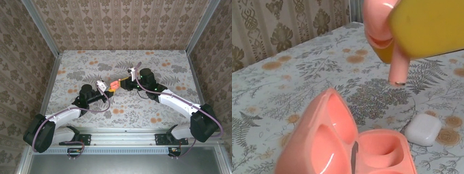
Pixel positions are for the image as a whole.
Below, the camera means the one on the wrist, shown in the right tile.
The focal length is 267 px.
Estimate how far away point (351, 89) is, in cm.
50.0
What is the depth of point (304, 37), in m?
0.703
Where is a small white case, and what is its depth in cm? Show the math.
Pixel: (424, 129)
Opposite edges: (409, 123), (437, 136)
Size in pixels = sqrt((437 - 409)**2 + (136 - 123)**2) = 31 px
True size ~ 4.5 cm
Distance = focal length * true size / size in pixels = 267 * 4.5 / 31 = 38.8 cm
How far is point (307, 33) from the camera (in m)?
0.707
